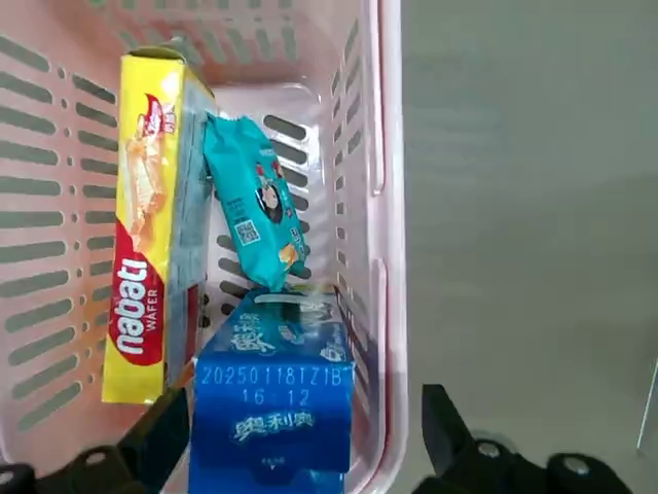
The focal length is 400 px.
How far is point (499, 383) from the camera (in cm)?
33.6
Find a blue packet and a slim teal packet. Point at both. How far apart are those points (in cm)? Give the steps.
Blue packet: at (275, 378), depth ≈ 14.4 cm
Slim teal packet: at (254, 198), depth ≈ 26.4 cm
Offset across the image ≈ 8.6 cm
Depth offset = 26.4 - 14.4 = 12.0 cm
Straight-line distance = √(offset across the image² + depth offset²) = √(8.6² + 12.0²) = 14.8 cm
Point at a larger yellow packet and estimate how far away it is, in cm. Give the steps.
Pixel: (162, 187)
Opposite edges: (150, 402), (170, 49)
Size in pixels = √((170 - 150)² + (402 - 49)²) = 354 px
True size ≈ 20.0 cm
Depth = focal length × true size / size in pixels = 400 × 20.0 / 354 = 22.6 cm
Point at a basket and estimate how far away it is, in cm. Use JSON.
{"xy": [309, 67], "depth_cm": 28.5}
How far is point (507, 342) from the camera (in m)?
0.33
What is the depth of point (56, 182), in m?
0.22
